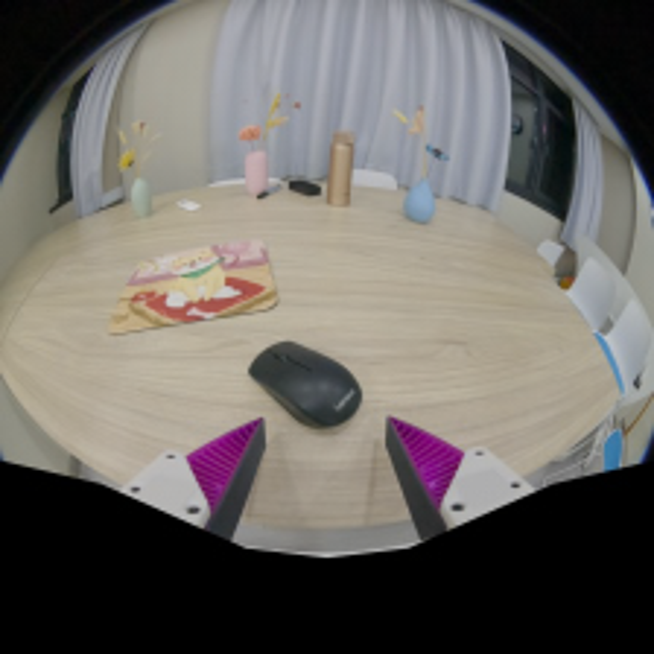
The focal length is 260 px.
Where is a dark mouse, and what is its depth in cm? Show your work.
Position in the image: (310, 386)
Endpoints: (284, 407), (332, 359)
Span in the image = √((332 − 284)² + (407 − 359)²) = 68 px
True span ≈ 5.8 cm
Distance from the camera = focal length × true span ÷ span in the image = 260 × 5.8 ÷ 68 = 22.2 cm
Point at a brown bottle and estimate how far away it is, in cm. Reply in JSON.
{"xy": [340, 182], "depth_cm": 60.0}
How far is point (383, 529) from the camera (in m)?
0.15
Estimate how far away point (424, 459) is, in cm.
10.3
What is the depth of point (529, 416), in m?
0.22
